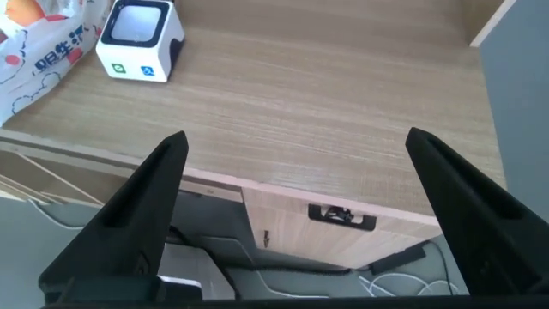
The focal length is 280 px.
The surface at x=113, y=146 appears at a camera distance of 15.1 inches.
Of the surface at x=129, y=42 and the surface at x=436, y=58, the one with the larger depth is the surface at x=436, y=58.
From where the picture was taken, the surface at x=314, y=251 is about 29.7 inches away.
